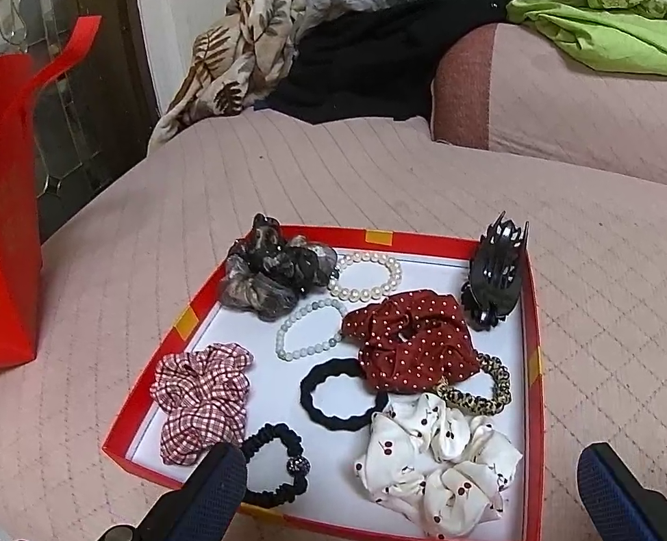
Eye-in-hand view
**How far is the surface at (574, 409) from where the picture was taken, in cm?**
23.7

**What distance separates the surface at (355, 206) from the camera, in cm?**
48.6

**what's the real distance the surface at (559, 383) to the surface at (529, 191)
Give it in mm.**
302

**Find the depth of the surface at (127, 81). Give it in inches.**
40.1

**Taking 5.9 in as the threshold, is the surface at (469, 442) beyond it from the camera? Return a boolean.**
true

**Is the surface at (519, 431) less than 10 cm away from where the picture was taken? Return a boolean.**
false

